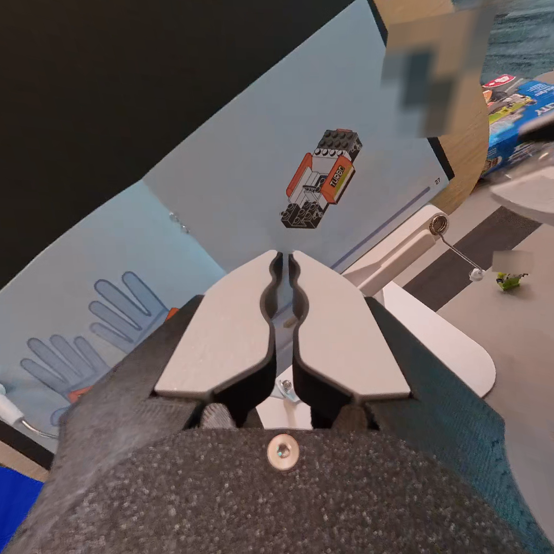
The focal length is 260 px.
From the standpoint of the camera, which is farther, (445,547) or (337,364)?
(337,364)

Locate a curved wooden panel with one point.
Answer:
(464,170)

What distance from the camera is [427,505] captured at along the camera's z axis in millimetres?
43

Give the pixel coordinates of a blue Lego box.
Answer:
(531,113)

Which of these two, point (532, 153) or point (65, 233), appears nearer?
point (65, 233)

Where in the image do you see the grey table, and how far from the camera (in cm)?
[531,382], 21.1 cm

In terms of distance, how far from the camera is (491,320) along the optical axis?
25.0 centimetres

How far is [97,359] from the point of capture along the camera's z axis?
0.134 meters

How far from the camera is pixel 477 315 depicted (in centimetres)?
25.8

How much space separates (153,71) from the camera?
0.358 ft

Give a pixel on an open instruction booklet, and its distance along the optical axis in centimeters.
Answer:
[246,170], 12.6 centimeters

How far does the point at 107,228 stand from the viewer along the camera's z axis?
0.120 m

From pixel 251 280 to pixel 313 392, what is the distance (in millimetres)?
48

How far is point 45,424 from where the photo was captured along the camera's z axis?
14.0 cm

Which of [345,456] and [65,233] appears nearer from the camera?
[345,456]

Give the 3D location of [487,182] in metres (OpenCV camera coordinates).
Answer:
(0.284, -0.127, 0.334)

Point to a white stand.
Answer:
(448,348)

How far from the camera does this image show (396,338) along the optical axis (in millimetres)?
78

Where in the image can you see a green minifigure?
(510, 279)

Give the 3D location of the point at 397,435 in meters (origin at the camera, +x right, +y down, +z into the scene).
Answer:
(0.026, 0.034, 0.055)

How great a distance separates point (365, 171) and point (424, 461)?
0.427ft

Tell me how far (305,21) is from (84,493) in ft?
0.569

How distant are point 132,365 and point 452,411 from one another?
0.080 metres
